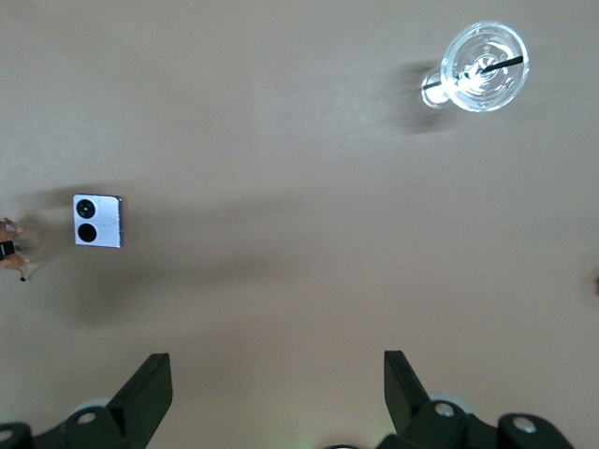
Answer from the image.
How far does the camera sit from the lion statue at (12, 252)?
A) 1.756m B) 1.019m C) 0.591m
C)

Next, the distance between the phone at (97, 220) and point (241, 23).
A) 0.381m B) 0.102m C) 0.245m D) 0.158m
A)

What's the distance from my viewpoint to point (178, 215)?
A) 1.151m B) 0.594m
B)

